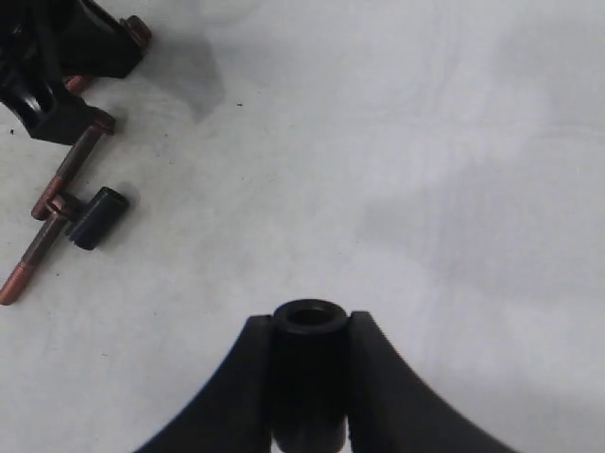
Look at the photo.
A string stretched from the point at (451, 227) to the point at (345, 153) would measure 0.069 metres.
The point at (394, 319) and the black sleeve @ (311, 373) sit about 0.148 metres from each other.
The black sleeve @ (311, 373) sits 0.104 metres from the camera.
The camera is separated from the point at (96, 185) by 0.275 metres.
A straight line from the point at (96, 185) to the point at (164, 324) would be 0.091 metres long.
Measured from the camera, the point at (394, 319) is 0.244 metres away.
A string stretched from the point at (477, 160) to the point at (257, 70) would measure 0.133 metres.
